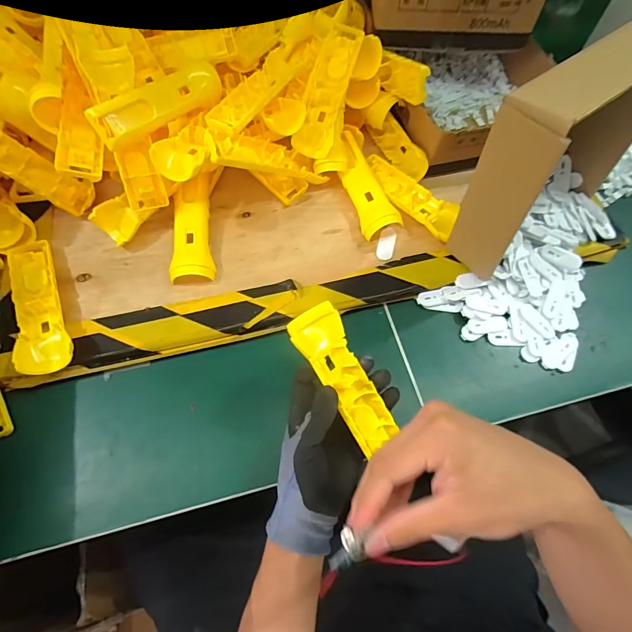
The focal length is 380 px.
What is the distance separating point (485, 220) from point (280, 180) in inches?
10.10

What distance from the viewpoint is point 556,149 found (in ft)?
0.962

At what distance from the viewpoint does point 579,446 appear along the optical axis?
44.70 inches

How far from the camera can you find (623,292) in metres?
0.467

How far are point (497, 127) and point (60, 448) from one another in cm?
50.7

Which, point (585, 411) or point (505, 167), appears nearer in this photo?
point (505, 167)

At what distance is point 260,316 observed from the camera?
42.8cm

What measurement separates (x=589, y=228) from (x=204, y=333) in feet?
1.599

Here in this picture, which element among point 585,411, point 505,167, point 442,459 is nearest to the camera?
point 442,459

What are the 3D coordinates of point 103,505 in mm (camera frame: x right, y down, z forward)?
(-200, 178, 357)

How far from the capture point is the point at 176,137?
423 millimetres

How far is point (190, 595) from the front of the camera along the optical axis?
0.464 metres

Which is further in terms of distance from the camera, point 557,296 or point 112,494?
point 557,296

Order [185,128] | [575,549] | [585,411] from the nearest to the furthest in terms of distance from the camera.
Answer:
[575,549] → [185,128] → [585,411]

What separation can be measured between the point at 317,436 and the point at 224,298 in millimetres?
197

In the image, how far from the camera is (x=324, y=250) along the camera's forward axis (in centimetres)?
47.3

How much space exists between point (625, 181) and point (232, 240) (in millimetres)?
558

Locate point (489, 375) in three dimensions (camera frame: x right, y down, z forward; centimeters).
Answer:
(19.4, 6.7, 42.2)

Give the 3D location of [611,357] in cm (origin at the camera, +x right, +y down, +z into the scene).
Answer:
(33.7, 4.7, 43.3)

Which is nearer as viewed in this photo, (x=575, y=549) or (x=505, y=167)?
(x=575, y=549)

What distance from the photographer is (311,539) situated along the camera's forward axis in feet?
1.075

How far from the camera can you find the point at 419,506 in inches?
9.15

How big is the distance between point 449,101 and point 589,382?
0.439 metres
